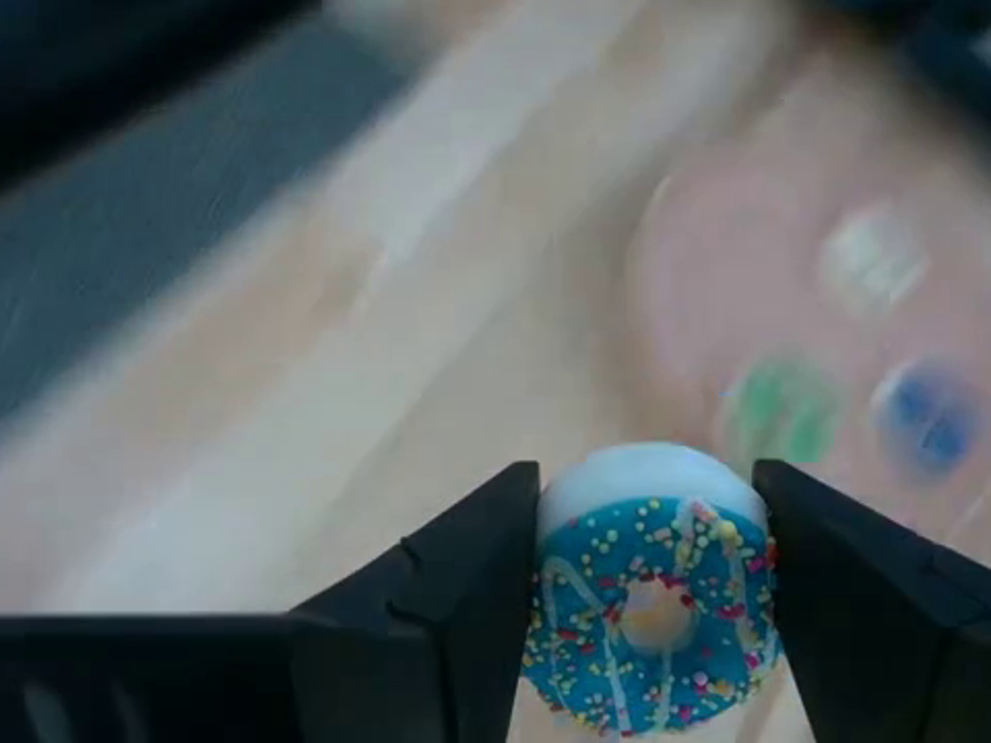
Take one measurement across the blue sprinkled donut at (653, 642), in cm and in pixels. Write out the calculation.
Real span ≈ 3.1 cm
Edge pixels: (533, 590), (771, 590)
Span in the image = 771 - 533 = 238 px
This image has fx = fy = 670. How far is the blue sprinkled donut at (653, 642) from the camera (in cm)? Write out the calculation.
Depth = focal length · real span / span in the image = 670 · 3.1 / 238 = 8.7 cm
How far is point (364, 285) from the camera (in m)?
0.232
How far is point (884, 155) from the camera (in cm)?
32.5
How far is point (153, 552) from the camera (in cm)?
19.2
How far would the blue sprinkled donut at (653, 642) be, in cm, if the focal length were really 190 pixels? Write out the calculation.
Depth = focal length · real span / span in the image = 190 · 3.1 / 238 = 2.5 cm
